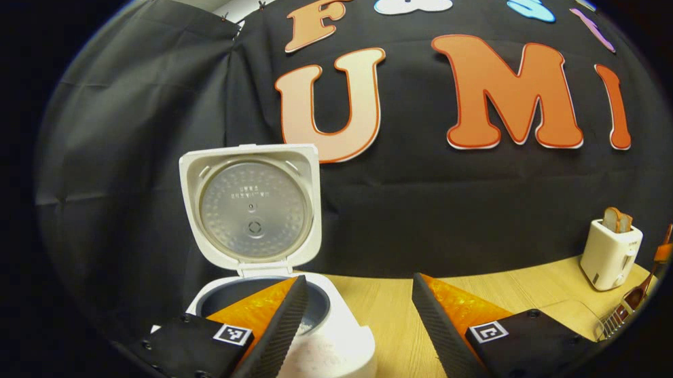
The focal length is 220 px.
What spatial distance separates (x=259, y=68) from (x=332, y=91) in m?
0.413

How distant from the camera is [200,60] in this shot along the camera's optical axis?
608 mm

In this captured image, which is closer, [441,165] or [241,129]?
[441,165]

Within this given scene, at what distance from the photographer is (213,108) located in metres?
0.675

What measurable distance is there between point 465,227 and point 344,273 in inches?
13.80

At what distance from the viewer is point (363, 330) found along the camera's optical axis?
0.166 meters

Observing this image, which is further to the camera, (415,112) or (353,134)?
(353,134)

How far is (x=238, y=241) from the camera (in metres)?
0.345

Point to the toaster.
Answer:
(610, 253)

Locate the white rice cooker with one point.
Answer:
[337, 358]

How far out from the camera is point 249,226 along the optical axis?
1.137 feet

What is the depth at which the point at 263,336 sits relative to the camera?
0.072 meters

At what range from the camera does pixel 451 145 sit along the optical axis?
37.9cm

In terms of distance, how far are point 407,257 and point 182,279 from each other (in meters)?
0.659

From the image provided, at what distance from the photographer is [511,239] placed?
35.1 cm

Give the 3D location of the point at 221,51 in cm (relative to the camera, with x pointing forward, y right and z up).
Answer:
(69.5, -54.5, 69.4)

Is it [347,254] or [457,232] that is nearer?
[457,232]

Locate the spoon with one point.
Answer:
[639,292]

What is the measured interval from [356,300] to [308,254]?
174 mm

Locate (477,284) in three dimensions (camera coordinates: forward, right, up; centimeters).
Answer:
(41.2, 34.7, -27.8)
